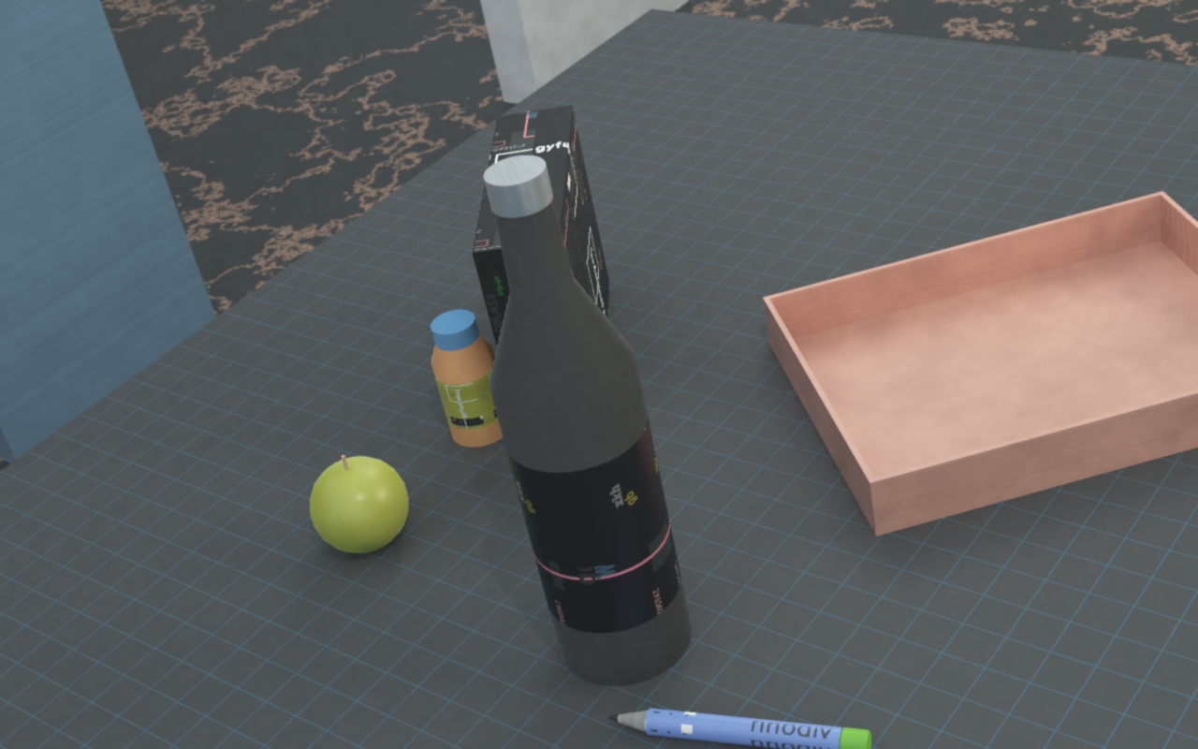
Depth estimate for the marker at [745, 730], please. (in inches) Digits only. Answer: 33.7
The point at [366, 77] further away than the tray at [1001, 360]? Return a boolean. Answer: True
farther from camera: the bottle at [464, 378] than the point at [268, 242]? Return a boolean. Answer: False
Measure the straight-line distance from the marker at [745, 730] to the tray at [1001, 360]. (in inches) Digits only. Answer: 14.3
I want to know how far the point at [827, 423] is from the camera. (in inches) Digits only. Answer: 40.8
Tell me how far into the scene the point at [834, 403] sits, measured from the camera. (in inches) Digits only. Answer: 43.0
